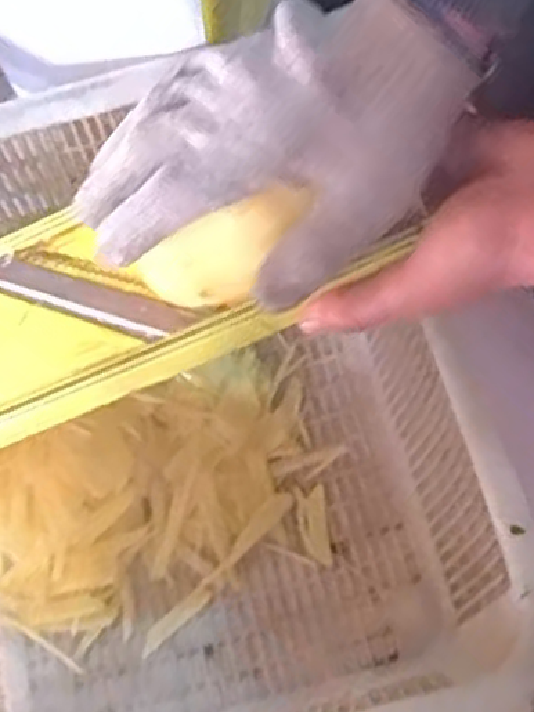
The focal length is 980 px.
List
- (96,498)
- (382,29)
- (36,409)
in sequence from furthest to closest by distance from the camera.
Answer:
(96,498), (36,409), (382,29)

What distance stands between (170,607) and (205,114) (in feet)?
1.17

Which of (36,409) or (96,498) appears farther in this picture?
(96,498)

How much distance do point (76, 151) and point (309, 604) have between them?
34.5 cm

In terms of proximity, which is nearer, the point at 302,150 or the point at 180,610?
the point at 302,150

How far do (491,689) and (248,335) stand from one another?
21.0 cm

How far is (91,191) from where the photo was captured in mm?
429

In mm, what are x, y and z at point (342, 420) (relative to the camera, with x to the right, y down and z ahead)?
(51, 43, 671)

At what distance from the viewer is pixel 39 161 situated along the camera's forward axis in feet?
2.24

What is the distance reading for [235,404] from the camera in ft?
2.12

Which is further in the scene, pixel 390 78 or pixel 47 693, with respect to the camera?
pixel 47 693

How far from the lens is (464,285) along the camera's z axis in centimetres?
38.9

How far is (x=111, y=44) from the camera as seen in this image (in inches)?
27.17

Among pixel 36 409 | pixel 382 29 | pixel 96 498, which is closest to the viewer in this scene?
pixel 382 29

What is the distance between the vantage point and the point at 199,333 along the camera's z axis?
1.433 feet

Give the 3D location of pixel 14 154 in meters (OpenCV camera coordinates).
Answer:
(-0.177, -0.142, 0.677)

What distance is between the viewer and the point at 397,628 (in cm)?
62.1

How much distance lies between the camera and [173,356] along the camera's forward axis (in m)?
0.44

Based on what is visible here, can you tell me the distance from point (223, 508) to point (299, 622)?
85 mm

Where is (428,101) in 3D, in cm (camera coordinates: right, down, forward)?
(6.2, -9.9, 37.2)

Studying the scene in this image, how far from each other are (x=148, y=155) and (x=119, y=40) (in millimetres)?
318

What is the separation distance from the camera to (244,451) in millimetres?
648

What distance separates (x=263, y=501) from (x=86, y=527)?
115 mm
